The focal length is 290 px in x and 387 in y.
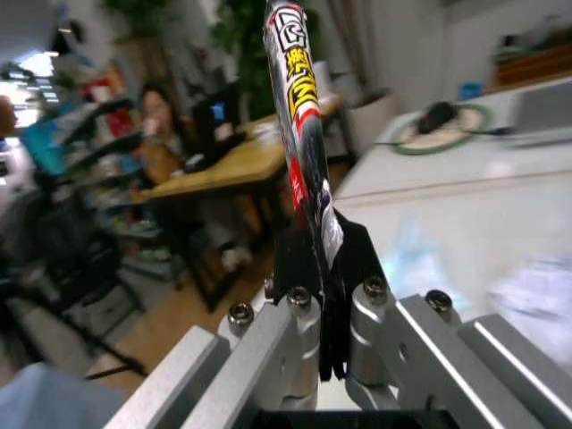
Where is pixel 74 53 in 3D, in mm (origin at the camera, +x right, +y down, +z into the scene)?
(-2807, -1641, 3839)

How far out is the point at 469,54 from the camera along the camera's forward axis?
1993 mm

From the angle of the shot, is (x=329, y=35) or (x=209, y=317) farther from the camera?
(x=329, y=35)

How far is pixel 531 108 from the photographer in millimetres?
534

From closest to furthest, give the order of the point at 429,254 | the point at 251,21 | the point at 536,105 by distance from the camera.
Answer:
the point at 429,254 < the point at 536,105 < the point at 251,21

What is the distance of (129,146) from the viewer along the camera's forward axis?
2.478m

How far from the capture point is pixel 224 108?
62.37 inches

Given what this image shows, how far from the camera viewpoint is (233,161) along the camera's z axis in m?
1.432

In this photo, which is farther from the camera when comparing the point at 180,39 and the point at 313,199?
the point at 180,39

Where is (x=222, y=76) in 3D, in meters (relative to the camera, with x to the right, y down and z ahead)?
(-0.611, -1.057, 2.907)

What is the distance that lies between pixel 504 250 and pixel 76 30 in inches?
191.12

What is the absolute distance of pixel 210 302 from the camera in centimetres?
193.5

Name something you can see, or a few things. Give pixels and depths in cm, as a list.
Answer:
- tube [302, 107]: 12.7 cm

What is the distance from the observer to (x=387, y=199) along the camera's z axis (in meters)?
0.544

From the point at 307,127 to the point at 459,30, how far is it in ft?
7.873

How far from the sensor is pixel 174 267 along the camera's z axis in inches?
97.82

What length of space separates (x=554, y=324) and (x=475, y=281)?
3.05 inches

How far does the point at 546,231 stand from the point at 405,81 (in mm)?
2237
